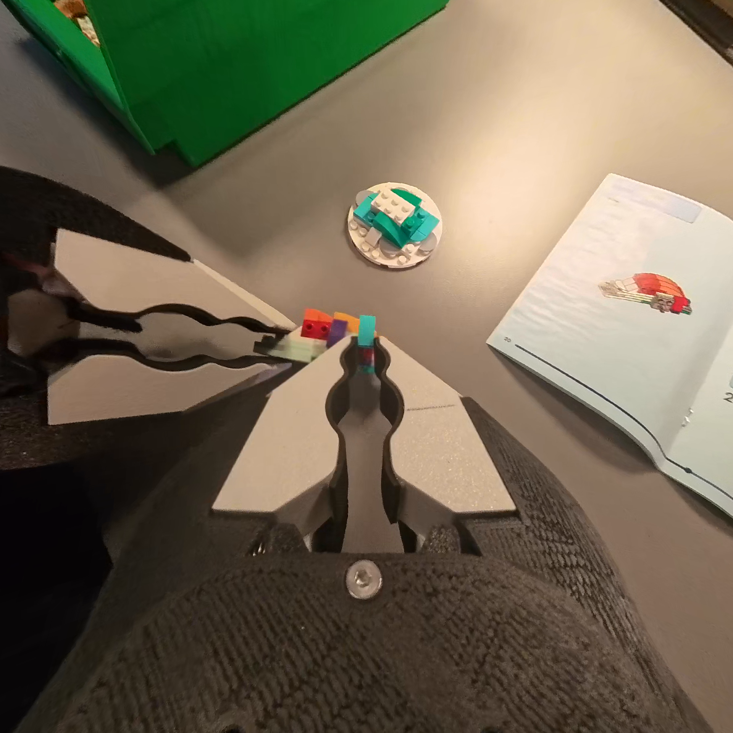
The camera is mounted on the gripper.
Judging by eye, the surface at (410, 215) is 19.7 centimeters from the camera.
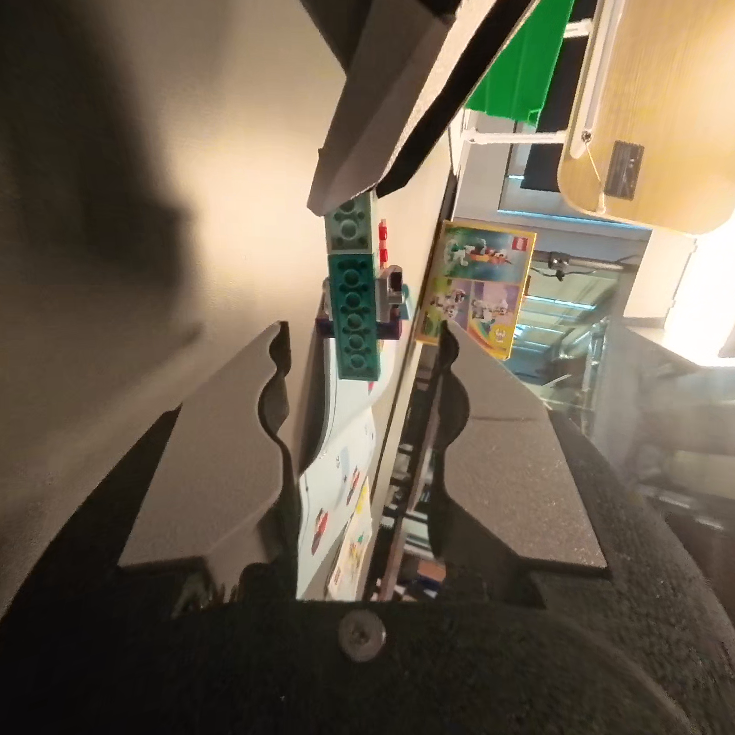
Judging by eye, the surface at (326, 145) is 10.4 centimeters from the camera.
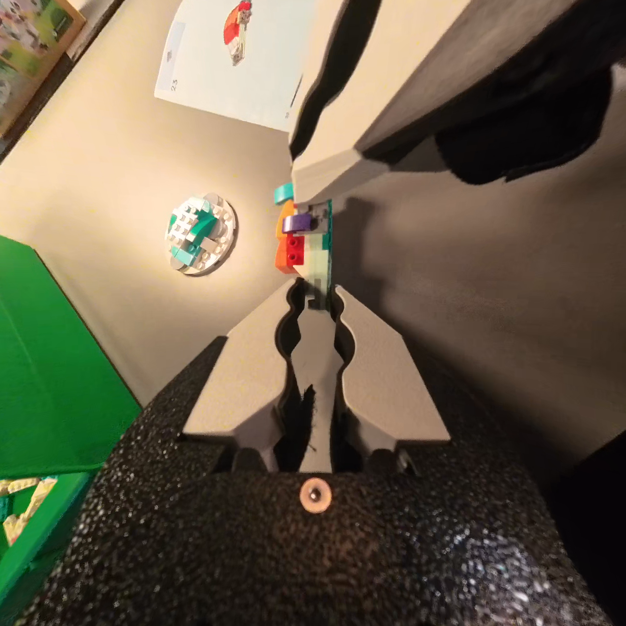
Judging by eye, the surface at (303, 342) is 15.7 centimeters from the camera.
